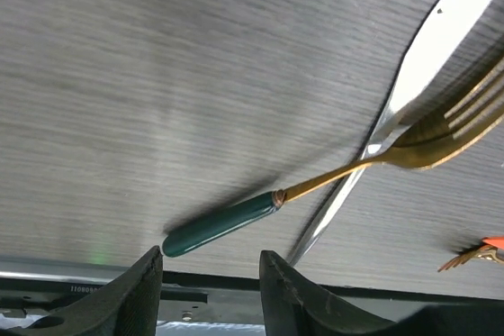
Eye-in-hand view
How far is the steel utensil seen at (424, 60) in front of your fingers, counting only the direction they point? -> 2.9 cm
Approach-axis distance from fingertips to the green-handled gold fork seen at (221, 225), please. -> 3.1 cm
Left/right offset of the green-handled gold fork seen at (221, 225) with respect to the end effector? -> 0.3 cm right
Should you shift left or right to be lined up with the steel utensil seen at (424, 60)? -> right
